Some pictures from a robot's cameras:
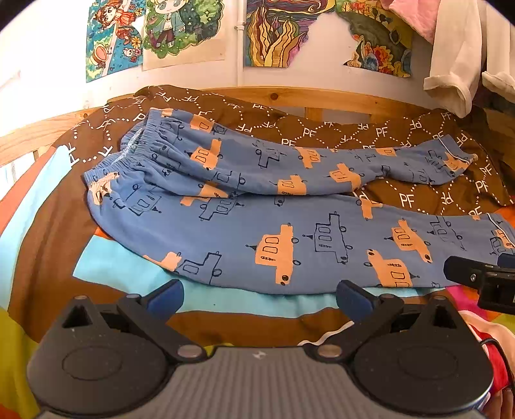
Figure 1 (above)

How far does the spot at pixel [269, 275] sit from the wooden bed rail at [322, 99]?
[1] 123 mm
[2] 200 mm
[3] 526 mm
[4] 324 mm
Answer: [3] 526 mm
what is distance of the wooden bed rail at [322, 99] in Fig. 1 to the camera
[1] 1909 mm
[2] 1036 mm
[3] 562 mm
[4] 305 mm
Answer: [3] 562 mm
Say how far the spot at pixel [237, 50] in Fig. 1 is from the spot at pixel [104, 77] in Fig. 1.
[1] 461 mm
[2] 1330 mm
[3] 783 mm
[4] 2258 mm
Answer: [1] 461 mm
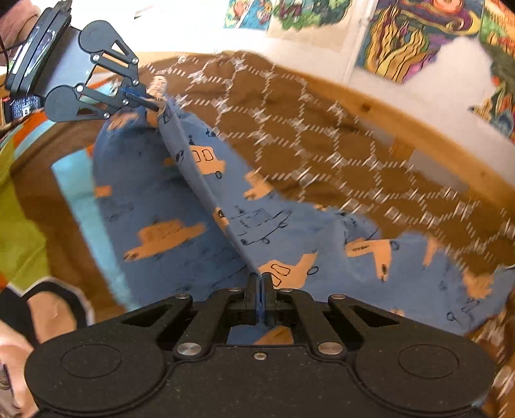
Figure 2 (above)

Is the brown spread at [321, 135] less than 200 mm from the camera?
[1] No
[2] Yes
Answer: [1] No
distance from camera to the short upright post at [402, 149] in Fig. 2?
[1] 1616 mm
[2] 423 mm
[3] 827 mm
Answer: [2] 423 mm
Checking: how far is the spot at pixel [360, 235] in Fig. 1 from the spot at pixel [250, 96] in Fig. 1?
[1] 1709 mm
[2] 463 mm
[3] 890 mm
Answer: [2] 463 mm
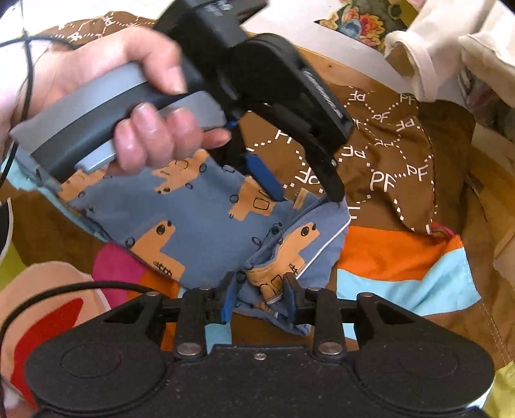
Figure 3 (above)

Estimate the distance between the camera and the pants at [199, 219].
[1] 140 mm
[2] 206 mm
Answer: [2] 206 mm
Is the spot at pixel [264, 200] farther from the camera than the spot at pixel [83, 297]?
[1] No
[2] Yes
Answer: [2] Yes
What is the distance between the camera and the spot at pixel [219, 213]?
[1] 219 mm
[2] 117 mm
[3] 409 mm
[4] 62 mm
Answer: [1] 219 mm
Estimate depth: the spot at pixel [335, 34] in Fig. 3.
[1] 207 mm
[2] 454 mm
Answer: [2] 454 mm
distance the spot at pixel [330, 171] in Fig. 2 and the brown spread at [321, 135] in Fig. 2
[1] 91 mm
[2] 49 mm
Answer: [1] 91 mm
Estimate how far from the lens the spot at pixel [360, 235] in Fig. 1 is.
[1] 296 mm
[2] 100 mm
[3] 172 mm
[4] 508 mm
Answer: [1] 296 mm
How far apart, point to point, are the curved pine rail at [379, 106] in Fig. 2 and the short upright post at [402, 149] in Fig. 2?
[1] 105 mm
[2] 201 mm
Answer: [1] 105 mm
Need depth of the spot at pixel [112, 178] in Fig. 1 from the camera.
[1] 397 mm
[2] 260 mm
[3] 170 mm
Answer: [2] 260 mm
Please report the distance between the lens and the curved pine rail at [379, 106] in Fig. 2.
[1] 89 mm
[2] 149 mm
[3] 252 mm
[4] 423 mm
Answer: [4] 423 mm
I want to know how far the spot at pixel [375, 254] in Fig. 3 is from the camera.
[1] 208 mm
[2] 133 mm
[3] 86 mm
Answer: [1] 208 mm
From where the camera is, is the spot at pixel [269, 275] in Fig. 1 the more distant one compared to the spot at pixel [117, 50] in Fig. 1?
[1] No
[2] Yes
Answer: [1] No
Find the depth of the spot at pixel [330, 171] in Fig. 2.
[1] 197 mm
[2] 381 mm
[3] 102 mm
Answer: [2] 381 mm
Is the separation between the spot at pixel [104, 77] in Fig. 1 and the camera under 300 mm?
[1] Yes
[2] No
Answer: [2] No
